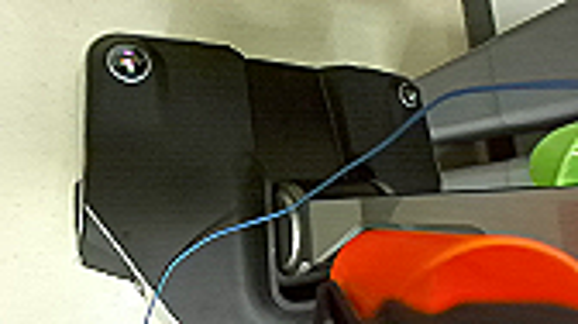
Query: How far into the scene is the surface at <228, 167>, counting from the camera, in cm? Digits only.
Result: 45.5
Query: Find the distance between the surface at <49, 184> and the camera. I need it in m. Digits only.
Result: 0.614
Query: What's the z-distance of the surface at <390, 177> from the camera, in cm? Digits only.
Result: 60.4
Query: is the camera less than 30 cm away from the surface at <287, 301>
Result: No
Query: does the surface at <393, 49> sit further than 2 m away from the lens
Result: No
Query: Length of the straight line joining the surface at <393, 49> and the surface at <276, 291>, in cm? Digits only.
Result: 96.6
